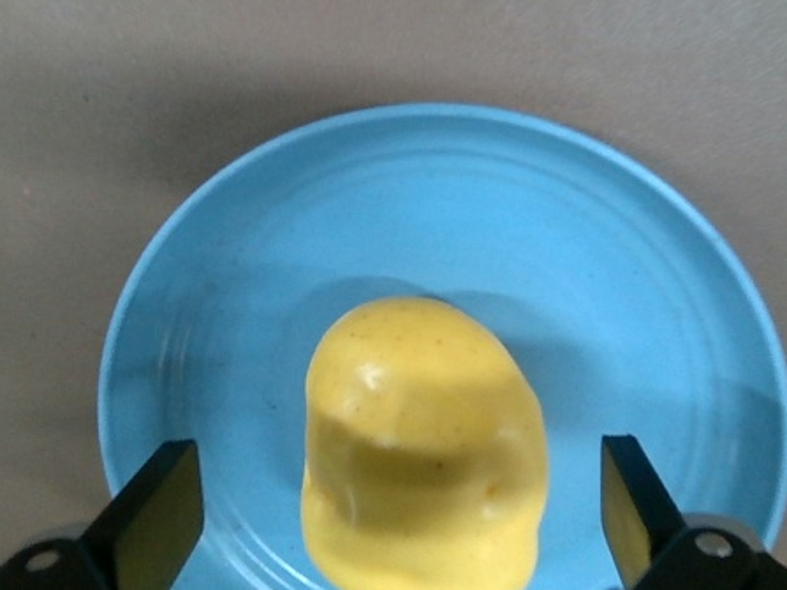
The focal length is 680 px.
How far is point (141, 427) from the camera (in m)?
0.203
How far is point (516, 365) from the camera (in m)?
0.196
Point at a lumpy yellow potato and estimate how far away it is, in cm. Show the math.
Position in the image: (423, 458)
Endpoints: (305, 465), (548, 465)
Apparent size = 548 - 305 = 243 px
Physical size ≈ 6.1 cm
Distance from the camera = focal length × physical size / apparent size = 680 × 6.1 / 243 = 17.1 cm
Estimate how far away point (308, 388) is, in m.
0.178
